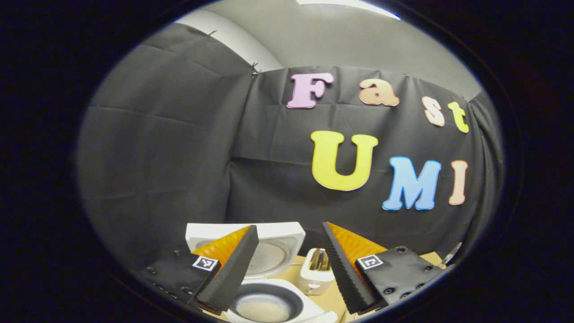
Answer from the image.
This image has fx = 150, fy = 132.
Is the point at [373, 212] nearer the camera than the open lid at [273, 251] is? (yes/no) No
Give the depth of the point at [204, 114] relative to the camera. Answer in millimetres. 671 millimetres
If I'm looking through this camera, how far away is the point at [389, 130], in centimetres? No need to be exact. 62 centimetres
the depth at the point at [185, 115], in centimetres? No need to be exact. 56 centimetres
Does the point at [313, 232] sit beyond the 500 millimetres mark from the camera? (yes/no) Yes
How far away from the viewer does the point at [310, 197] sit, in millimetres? 726 millimetres
